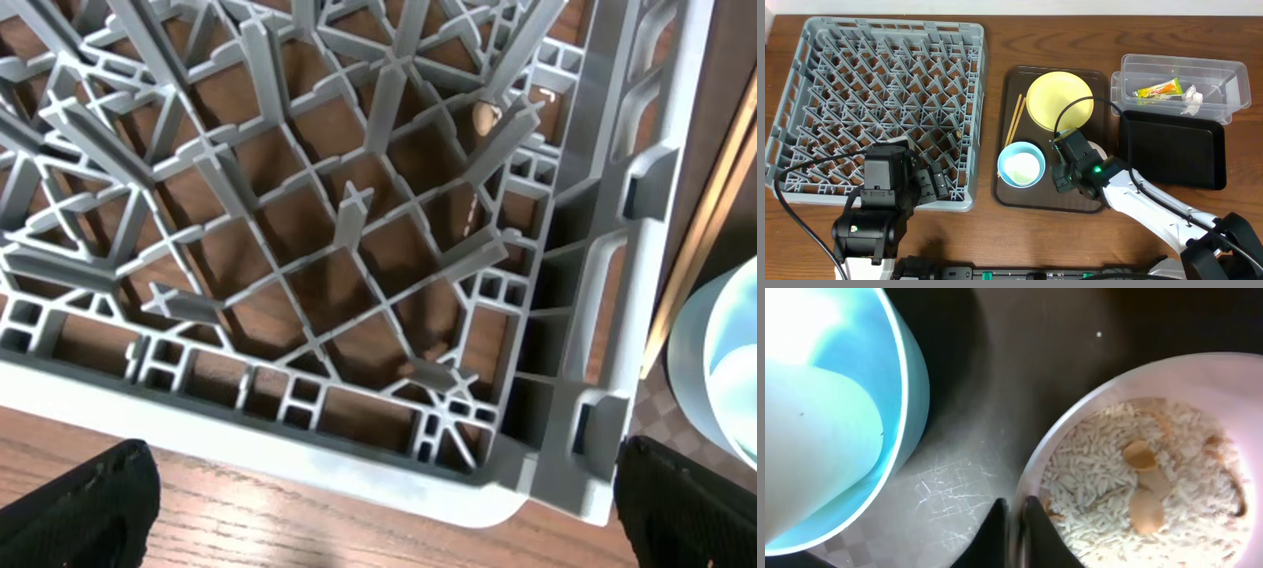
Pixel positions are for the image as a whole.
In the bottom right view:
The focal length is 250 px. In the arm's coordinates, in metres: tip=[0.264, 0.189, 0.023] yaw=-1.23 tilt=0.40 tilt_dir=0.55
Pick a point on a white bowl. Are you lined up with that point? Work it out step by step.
White bowl: pixel (1154, 372)
Spot straight below the gripper: (1017, 493)
Offset right in the picture ≈ 0.056 m
Offset up in the picture ≈ 0.057 m
Picture right, in the arm's axes = (cos(yaw), sin(yaw)) = (cos(-1.23), sin(-1.23)) = (0.334, -0.942)
Picture up, in the arm's axes = (-sin(yaw), cos(yaw)) = (0.942, 0.334)
Move = offset right × picture right + offset up × picture up = 0.056 × (0.334, -0.942) + 0.057 × (0.942, 0.334) = (0.072, -0.034) m
New position = tip + move = (0.264, 0.189) + (0.072, -0.034) = (0.336, 0.155) m
Length of the move = √(0.072² + (-0.034)²) = 0.080 m
Lined up (within 0.02 m)? 0.080 ≥ 0.02, so no
